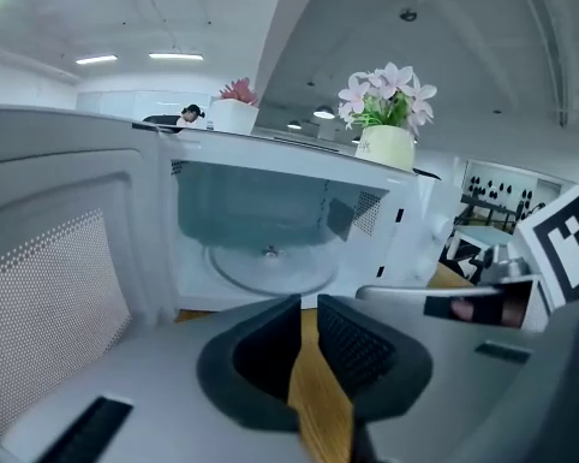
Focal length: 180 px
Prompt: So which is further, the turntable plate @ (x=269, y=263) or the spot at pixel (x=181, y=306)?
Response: turntable plate @ (x=269, y=263)

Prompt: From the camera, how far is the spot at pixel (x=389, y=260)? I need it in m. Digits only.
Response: 0.276

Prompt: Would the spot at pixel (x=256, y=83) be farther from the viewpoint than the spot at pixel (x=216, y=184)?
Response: yep

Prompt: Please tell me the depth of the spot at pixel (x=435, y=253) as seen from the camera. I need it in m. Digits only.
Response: 0.250

